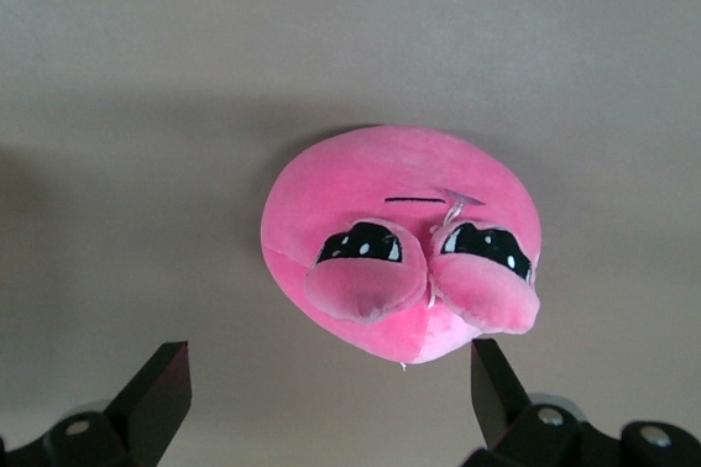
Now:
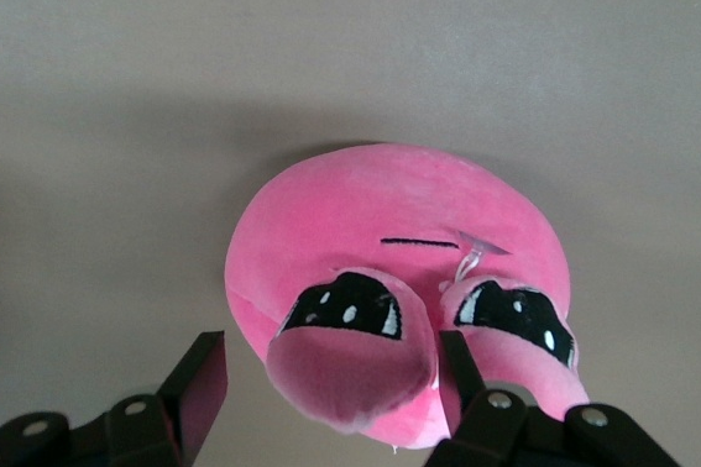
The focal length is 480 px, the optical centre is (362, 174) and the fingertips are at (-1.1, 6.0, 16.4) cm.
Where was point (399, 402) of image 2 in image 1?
[403, 303]
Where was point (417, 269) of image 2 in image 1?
[413, 219]
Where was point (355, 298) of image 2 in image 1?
[367, 238]
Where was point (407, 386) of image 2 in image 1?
[408, 292]
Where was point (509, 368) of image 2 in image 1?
[480, 279]
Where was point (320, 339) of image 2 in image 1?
[344, 265]
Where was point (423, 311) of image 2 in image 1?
[418, 246]
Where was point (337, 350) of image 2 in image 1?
[357, 272]
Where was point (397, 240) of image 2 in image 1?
[397, 198]
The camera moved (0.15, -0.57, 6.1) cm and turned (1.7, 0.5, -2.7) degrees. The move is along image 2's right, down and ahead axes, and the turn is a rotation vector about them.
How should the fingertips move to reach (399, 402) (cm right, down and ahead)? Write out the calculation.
In image 1: (403, 303)
Lens distortion: small
Corrected for the turn = (403, 303) rotated by (-1.7, -0.5, 2.7) degrees = (393, 320)
Parallax in y = 320 - 402 = -82 px
Pixels from centre = 320 - 174 = 146 px
Depth = (focal length * move down - pixels from centre * move ahead) / parallax = (480 * (-0.57) - 146 * 6.1) / (-82) = (-273.6 - 890.6) / (-82) = -1164.2 / (-82) = 14.2 cm
Right of the camera = (x - centre x) * depth / focal length = (399 - 362) * 14.2 / 480 = 1.1 cm
Down from the camera = (y - centre y) * depth / focal length = (402 - 174) * 14.2 / 480 = 6.7 cm
Offset = (right, down, depth) - fingertips = (1.1, 6.7, 14.2) - (-1.1, 6.0, 16.4) = (2.2, 0.7, -2.2) cm
Would closing now pinch that exact spot? maybe
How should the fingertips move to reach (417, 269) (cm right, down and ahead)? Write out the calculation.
In image 1: (413, 219)
Lens distortion: small
Corrected for the turn = (413, 219) rotated by (-1.7, -0.5, 2.7) degrees = (406, 236)
Parallax in y = 236 - 269 = -33 px
Pixels from centre = 236 - 174 = 62 px
Depth = (focal length * move down - pixels from centre * move ahead) / parallax = (480 * (-0.57) - 62 * 6.1) / (-33) = (-273.6 - 378.2) / (-33) = -651.8 / (-33) = 19.8 cm
Right of the camera = (x - centre x) * depth / focal length = (417 - 362) * 19.8 / 480 = 2.3 cm
Down from the camera = (y - centre y) * depth / focal length = (269 - 174) * 19.8 / 480 = 3.9 cm
Offset = (right, down, depth) - fingertips = (2.3, 3.9, 19.8) - (-1.1, 6.0, 16.4) = (3.4, -2.1, 3.4) cm
Would closing now pinch that exact spot? no
